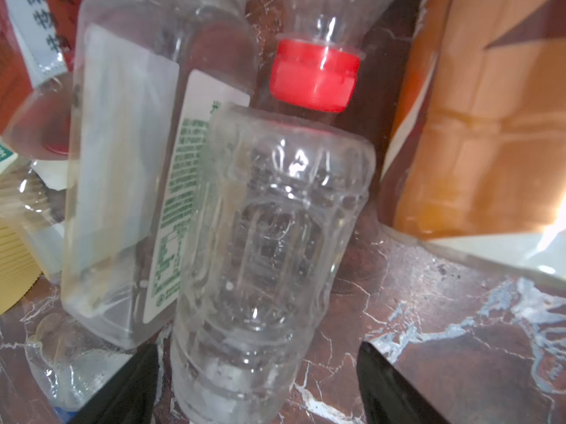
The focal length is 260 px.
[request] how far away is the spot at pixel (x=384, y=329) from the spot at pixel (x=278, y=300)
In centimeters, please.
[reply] Close to 9 cm.
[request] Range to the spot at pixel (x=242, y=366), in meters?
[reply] Around 0.09 m.
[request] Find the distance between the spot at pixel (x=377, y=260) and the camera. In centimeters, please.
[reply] About 13 cm.
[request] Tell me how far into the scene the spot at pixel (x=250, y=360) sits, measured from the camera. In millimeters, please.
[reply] Approximately 91 mm.
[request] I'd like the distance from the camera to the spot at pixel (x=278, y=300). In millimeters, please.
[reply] About 83 mm.
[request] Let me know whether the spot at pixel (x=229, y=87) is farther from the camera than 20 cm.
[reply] No
